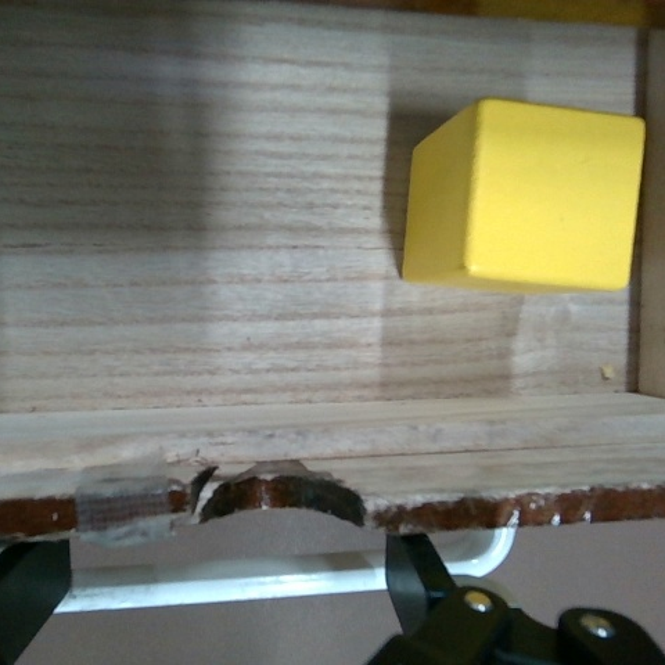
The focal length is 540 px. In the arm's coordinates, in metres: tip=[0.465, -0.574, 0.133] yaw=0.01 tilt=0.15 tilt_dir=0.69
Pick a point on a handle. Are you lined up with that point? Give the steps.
Handle: pixel (230, 582)
Going straight down, the gripper lands at: (224, 511)
Gap right in the picture ~ 0.001 m
Gap up in the picture ~ -0.017 m
Picture right, in the arm's axes = (cos(yaw), sin(yaw)) = (cos(0.01), sin(0.01)) = (1.000, 0.010)
Picture up, in the arm's axes = (-sin(yaw), cos(yaw)) = (-0.010, 1.000)
Move = gap right * picture right + gap up * picture up = 0.001 * (1.000, 0.010) + (-0.017) * (-0.010, 1.000) = (0.001, -0.017) m
Target = tip + move = (0.465, -0.574) + (0.001, -0.017) = (0.466, -0.591) m
Distance to move = sqrt(0.001**2 + (-0.017)**2) = 0.017 m
Lined up (within 0.02 m)? 0.017 < 0.02, so yes
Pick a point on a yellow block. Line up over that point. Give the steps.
Yellow block: pixel (525, 194)
Going straight down, the gripper lands at: (224, 511)
Gap right in the picture ~ 0.083 m
Gap up in the picture ~ 0.101 m
Picture right, in the arm's axes = (cos(yaw), sin(yaw)) = (cos(0.01), sin(0.01)) = (1.000, 0.010)
Picture up, in the arm's axes = (-sin(yaw), cos(yaw)) = (-0.010, 1.000)
Move = gap right * picture right + gap up * picture up = 0.083 * (1.000, 0.010) + 0.101 * (-0.010, 1.000) = (0.082, 0.102) m
Target = tip + move = (0.465, -0.574) + (0.082, 0.102) = (0.547, -0.472) m
Distance to move = sqrt(0.082**2 + 0.102**2) = 0.131 m
Lined up before moving (within 0.02 m)? 0.131 >= 0.02, so no
